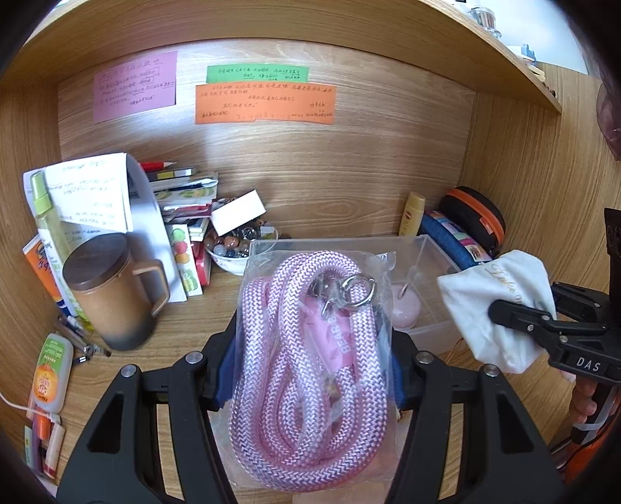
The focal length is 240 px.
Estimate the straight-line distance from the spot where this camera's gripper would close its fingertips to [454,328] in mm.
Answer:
169

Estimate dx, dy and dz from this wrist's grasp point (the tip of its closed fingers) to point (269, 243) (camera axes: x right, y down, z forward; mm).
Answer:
(-51, -44, 164)

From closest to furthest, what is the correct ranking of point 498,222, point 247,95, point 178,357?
point 178,357 → point 247,95 → point 498,222

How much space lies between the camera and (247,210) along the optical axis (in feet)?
0.990

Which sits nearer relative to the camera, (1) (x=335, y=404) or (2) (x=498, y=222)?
(1) (x=335, y=404)

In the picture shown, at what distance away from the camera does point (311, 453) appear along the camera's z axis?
0.062m

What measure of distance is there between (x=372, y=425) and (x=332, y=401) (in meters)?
0.018

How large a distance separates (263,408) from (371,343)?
0.050 m

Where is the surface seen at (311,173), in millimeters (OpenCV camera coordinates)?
(2, -125, 376)

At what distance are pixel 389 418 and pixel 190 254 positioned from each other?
0.891ft

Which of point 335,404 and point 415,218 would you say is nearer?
point 335,404

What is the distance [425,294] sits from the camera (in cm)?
33.0

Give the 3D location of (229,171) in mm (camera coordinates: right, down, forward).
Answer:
(-124, -120, 336)

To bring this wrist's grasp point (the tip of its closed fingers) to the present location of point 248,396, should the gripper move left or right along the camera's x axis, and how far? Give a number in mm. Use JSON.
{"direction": "left", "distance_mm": 23}

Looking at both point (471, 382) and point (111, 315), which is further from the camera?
point (111, 315)

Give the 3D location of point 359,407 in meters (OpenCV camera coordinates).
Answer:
(0.018, 0.058, 0.073)

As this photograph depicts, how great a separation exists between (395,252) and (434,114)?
11.36 inches

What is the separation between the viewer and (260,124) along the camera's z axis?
309mm

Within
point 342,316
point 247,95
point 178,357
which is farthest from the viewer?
point 247,95

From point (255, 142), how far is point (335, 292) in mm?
294

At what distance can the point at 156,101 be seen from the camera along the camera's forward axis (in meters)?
0.237

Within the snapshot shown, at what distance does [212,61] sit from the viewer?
0.755 ft

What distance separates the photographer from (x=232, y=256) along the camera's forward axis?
0.976 ft

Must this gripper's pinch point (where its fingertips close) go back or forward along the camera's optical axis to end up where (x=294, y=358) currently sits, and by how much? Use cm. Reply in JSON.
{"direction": "back", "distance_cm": 4.3}

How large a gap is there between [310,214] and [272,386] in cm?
35.3

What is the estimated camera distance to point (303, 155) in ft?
1.163

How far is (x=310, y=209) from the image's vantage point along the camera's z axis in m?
0.409
